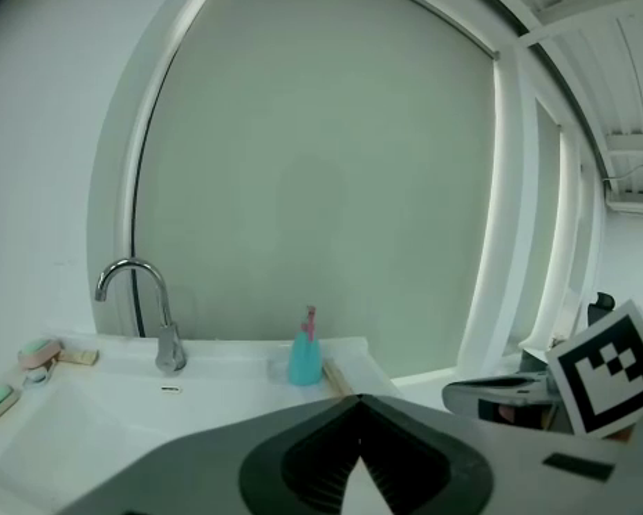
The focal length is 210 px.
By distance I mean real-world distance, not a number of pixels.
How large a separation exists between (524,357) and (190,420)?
1659 millimetres

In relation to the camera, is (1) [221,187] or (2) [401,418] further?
(1) [221,187]

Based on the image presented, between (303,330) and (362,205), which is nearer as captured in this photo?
(303,330)

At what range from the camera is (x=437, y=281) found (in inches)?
33.74

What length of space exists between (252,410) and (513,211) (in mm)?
1297

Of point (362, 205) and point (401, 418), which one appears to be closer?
point (401, 418)

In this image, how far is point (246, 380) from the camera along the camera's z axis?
416mm

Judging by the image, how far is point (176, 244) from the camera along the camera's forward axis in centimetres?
63.3

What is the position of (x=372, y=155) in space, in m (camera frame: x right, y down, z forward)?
(0.176, -0.380, 0.735)

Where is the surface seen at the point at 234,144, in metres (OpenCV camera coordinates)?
(-0.282, -0.362, 0.641)

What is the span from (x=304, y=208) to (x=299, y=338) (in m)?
0.43

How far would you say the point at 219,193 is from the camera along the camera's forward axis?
648mm

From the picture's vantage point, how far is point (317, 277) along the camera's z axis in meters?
0.74

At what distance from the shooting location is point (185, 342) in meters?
0.47

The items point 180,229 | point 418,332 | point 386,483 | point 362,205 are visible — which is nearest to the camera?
point 386,483

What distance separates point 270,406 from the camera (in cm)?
37.6

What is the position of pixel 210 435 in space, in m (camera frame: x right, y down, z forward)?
(-0.046, 0.064, 0.059)

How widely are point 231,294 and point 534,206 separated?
4.817ft

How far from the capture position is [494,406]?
0.10m

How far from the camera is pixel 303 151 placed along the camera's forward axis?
687 millimetres

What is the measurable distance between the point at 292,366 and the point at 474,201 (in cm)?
106.5

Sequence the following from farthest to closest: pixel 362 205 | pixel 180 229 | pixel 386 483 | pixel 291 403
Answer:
1. pixel 362 205
2. pixel 180 229
3. pixel 291 403
4. pixel 386 483

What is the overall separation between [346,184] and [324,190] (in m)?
0.08
